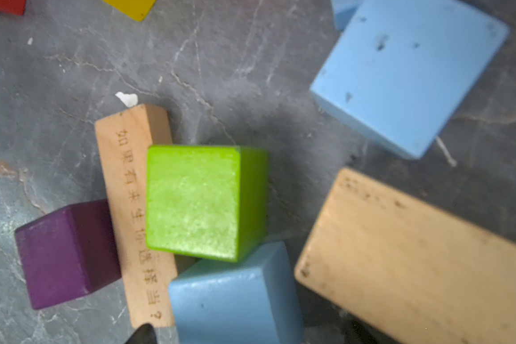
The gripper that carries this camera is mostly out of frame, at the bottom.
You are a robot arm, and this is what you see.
Query: What 3D move, in the hand's own frame, puts the fingertips on the small cube @ 66,244? A rough figure will do. Write numbers in words.
Result: left by six centimetres, up by two centimetres, forward by two centimetres
